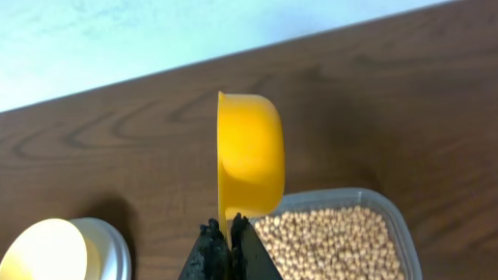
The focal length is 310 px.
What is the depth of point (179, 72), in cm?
55.5
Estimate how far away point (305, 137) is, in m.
0.434
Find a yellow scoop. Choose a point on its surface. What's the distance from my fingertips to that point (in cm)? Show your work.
Where the fingertips would meet: pixel (217, 254), depth ~ 9.5 cm
Yellow scoop: pixel (250, 134), depth ~ 10.3 cm
Forward = object depth - fingertip depth = 10.3 - 9.5 = 0.8 cm
Right of the fingertips ~ 1.1 cm
Down from the fingertips ~ -3.6 cm
Total distance = sqrt(forward**2 + right**2 + down**2) = sqrt(0.8**2 + 1.1**2 + (-3.6)**2) = 3.8 cm
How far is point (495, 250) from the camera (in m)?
0.319
